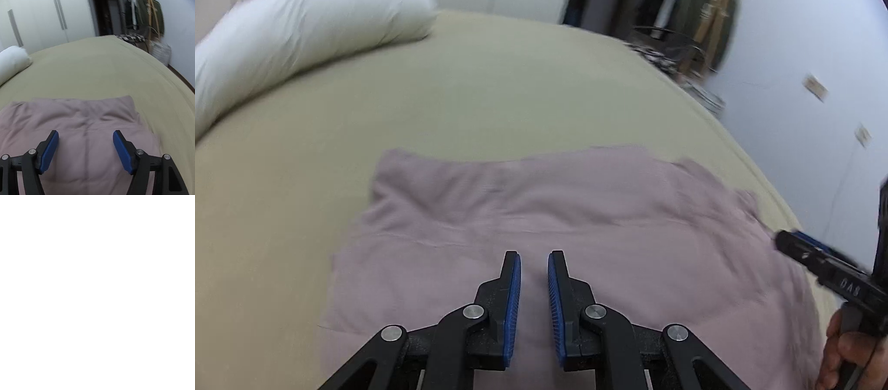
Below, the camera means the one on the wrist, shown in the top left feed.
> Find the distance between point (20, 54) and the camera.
I'd say 574 mm.
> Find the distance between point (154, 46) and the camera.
I'd say 1449 mm.
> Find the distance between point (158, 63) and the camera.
I'd say 437 mm.
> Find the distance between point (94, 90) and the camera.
I'd say 346 mm.
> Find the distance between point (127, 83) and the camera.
I'd say 349 mm.
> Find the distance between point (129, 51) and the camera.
I'd say 586 mm.
